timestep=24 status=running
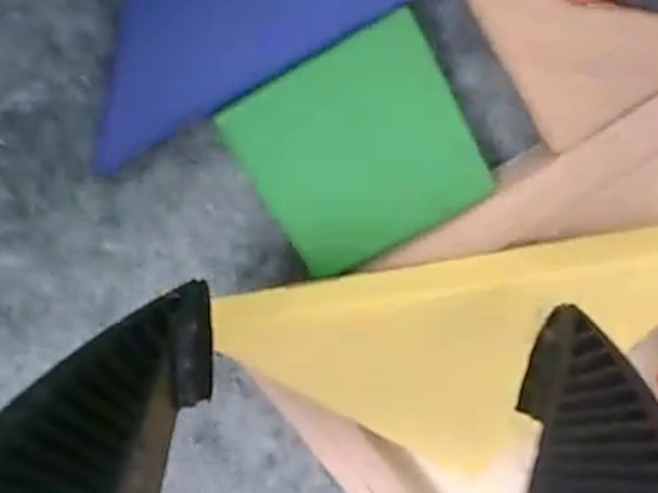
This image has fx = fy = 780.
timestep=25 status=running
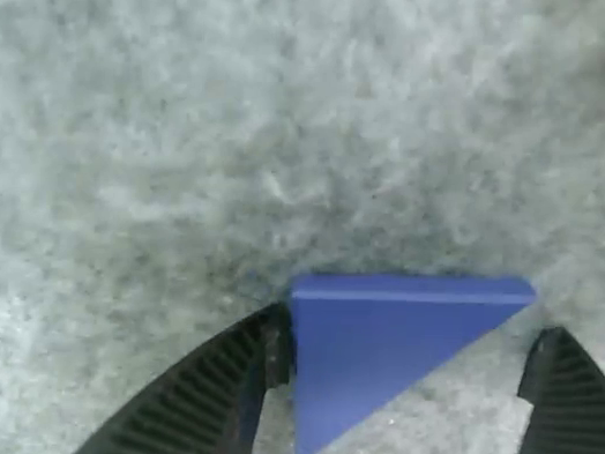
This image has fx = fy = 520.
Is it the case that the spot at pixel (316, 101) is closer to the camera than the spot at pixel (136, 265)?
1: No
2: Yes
2: Yes
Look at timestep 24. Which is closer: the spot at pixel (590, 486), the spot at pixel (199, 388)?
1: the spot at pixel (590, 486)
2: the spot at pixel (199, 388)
1: the spot at pixel (590, 486)
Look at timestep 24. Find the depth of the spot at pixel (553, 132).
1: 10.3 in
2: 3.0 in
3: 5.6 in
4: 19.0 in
3: 5.6 in
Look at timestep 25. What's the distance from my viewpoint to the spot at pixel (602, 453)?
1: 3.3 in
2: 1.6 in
1: 3.3 in
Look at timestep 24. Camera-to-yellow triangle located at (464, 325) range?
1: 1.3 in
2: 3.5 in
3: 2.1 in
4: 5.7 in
4: 5.7 in
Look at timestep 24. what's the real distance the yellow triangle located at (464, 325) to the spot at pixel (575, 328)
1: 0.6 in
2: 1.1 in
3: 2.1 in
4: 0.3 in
2: 1.1 in
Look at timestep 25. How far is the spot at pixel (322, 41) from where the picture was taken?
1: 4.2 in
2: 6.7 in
1: 4.2 in
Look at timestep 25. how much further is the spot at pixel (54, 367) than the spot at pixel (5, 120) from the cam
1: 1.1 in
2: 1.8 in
1: 1.1 in
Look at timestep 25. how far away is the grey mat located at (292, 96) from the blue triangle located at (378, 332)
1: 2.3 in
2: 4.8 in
1: 2.3 in
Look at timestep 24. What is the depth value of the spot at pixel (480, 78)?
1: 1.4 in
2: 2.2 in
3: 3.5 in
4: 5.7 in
4: 5.7 in
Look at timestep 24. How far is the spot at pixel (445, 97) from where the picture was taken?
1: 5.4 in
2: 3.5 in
1: 5.4 in
